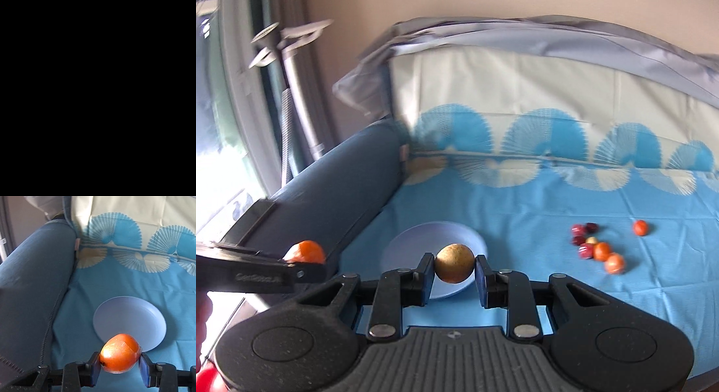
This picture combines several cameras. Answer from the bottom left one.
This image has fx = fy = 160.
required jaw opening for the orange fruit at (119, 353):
3.8 cm
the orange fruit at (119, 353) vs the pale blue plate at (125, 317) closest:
The orange fruit
